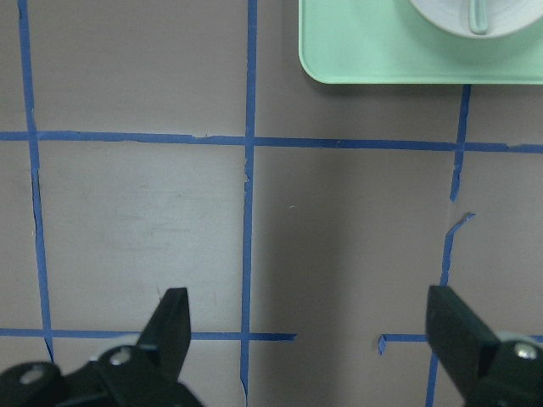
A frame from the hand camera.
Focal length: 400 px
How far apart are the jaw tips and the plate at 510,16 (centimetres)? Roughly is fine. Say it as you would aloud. forty-one centimetres
